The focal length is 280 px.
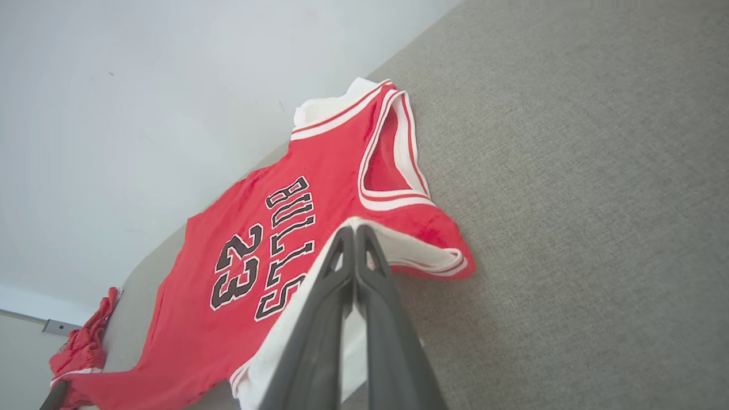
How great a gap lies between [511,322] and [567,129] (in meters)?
0.14

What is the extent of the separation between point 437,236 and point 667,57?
0.625ft

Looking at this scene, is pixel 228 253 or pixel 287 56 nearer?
pixel 228 253

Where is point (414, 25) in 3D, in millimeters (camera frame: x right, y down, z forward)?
(91, -329, 531)

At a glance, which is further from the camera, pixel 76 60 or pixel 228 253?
pixel 76 60

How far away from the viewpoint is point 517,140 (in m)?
0.21

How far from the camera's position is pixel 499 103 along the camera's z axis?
0.24m

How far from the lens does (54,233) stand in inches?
29.46

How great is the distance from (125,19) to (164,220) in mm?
484

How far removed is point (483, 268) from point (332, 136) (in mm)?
241

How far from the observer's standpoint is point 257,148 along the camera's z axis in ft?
2.15

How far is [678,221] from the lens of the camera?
0.435 ft

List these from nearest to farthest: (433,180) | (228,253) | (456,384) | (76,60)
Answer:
(456,384)
(433,180)
(228,253)
(76,60)

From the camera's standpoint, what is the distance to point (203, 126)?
60.6cm

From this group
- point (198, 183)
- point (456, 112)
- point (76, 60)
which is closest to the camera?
point (456, 112)

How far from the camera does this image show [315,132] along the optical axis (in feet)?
1.21

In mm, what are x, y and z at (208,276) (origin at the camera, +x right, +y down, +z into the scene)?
(-200, 92, 350)

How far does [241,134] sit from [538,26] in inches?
22.27

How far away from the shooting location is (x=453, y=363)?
15.9 cm

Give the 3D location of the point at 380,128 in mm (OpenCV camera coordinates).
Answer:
(17, -78, 291)

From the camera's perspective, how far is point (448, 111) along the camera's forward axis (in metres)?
0.27

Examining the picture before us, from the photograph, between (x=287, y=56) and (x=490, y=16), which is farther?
(x=287, y=56)

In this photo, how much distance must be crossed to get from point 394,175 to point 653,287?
0.18m
